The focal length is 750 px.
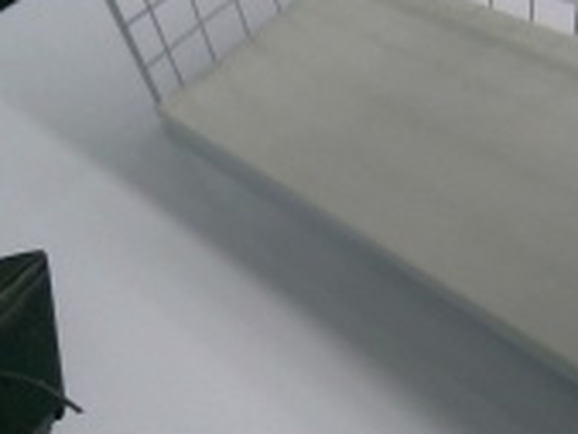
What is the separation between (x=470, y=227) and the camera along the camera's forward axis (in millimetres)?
300

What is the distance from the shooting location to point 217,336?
1.030ft

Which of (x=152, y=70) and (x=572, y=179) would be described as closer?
(x=572, y=179)

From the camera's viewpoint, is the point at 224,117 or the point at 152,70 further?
the point at 152,70

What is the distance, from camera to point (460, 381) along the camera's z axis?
0.896 ft

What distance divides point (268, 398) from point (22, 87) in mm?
278

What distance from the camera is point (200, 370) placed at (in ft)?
1.003

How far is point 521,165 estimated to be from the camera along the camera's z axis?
0.313 metres

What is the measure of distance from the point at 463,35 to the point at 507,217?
0.121 meters

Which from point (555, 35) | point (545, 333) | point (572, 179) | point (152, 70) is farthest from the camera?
point (152, 70)

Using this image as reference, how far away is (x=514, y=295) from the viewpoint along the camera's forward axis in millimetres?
274

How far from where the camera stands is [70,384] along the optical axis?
316 mm

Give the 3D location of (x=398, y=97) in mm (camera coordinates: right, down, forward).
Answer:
(54, -58, 360)

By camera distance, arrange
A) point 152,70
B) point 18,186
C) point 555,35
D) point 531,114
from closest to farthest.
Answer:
point 531,114
point 555,35
point 18,186
point 152,70

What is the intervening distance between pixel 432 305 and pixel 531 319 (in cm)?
4.3

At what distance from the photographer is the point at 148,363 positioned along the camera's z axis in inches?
12.34

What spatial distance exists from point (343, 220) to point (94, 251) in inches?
4.95

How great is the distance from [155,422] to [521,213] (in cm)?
16.9

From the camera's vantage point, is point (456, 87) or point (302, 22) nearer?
point (456, 87)

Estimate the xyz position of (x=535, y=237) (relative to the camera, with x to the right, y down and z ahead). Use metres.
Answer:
(0.098, 0.008, 0.289)

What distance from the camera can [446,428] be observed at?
263 millimetres

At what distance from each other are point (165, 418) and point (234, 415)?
0.028 m

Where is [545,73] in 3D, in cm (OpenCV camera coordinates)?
(12.1, -6.8, 34.6)
